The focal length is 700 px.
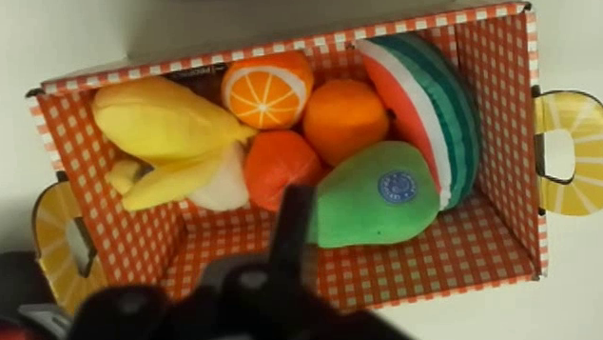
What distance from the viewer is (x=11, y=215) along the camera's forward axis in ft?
1.705

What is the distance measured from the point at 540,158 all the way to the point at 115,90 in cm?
24.0

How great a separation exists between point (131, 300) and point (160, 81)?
30.8 cm

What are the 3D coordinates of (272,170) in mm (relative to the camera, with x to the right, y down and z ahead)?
(-17, 0, 420)

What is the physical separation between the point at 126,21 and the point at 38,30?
0.055 meters

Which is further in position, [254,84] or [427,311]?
[427,311]

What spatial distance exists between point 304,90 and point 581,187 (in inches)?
6.76

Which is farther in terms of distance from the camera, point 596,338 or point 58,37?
point 596,338

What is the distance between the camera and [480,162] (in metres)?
0.458

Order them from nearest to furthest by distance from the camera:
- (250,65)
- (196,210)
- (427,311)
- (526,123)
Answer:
(526,123)
(250,65)
(196,210)
(427,311)

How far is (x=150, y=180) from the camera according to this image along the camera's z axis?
1.304 feet

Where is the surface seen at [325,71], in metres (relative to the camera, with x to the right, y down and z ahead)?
(0.016, -0.065, 0.456)

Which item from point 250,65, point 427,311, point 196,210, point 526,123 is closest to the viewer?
point 526,123

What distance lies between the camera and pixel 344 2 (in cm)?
44.2

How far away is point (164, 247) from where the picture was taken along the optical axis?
0.475 meters

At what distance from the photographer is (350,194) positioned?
397 mm

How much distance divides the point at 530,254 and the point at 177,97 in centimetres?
23.3

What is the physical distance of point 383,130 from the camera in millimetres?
431

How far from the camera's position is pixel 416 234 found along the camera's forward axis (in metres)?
0.416

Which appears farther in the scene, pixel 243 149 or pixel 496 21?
pixel 243 149

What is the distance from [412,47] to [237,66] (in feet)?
0.347

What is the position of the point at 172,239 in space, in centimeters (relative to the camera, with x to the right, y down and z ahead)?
(-8.6, 4.6, 48.8)

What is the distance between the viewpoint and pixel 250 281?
0.382 ft
